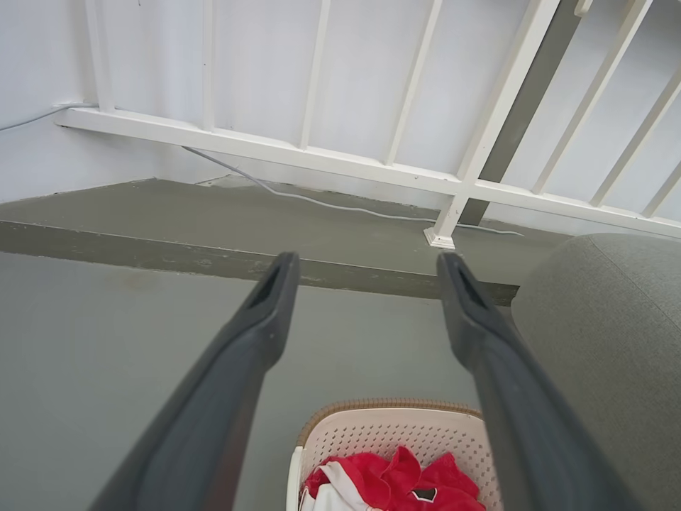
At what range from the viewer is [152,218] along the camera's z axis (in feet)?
2.40

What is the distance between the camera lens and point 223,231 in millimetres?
747

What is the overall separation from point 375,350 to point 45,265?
651 millimetres

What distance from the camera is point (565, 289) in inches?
21.69

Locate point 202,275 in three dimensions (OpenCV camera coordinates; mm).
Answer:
(-285, 42, 731)

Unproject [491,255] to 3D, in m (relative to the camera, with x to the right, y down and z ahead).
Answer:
(0.397, 0.001, 0.899)

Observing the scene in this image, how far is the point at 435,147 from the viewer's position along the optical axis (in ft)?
3.23

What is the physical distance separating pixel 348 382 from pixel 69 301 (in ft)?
1.67

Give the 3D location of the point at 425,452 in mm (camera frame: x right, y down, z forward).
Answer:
(121, 282, 496)

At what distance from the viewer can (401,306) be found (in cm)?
78.1

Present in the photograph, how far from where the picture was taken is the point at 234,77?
83.4 centimetres

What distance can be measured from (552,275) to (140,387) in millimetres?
692

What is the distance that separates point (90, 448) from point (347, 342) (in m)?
0.41

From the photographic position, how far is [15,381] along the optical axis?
49.6 cm

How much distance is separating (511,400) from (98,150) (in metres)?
0.89

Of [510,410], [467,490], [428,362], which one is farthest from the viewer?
[428,362]

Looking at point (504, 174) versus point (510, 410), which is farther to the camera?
point (504, 174)

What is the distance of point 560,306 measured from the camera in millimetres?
555

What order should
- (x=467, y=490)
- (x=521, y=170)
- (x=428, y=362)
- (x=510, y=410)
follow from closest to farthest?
(x=510, y=410) < (x=467, y=490) < (x=428, y=362) < (x=521, y=170)

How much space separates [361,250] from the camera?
2.628ft

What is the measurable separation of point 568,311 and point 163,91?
898 mm

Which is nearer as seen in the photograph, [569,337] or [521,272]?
[569,337]

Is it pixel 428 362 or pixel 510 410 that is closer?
pixel 510 410
